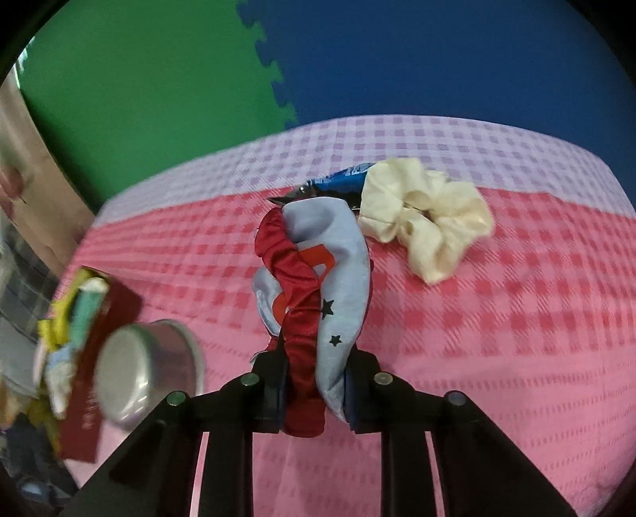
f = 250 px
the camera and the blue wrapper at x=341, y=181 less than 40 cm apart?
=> yes
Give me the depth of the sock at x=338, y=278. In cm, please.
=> approximately 9.4 cm
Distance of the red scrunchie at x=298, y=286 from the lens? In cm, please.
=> approximately 9.8 cm
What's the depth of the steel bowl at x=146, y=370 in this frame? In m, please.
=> approximately 0.136 m
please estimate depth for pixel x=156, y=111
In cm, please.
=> approximately 32.9 cm
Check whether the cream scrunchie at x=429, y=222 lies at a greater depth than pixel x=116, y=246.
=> no
